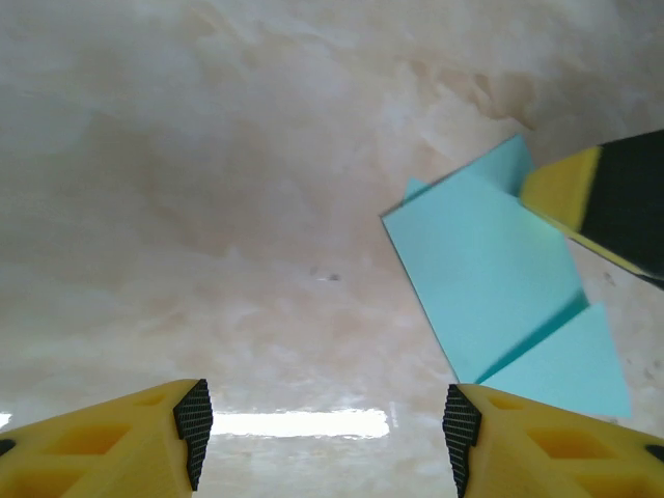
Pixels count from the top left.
Input: Is the camera more than 9cm away from the surface at (226, 336)?
Output: Yes
Input: Find the distance between the surface at (480, 458) and the camera. Measure in cm.
Output: 7.5cm
Input: How far is the surface at (280, 91) from where the picture was taken (cm)?
Output: 16.1cm
Input: How far from the camera would you say the surface at (206, 78) is (cm)?
Output: 15.1cm
Input: Does the surface at (191, 337) lie farther from the camera than the surface at (471, 132)?
Output: No
Input: What's the distance from my viewpoint to the surface at (301, 222) (cm)?
Output: 16.8cm
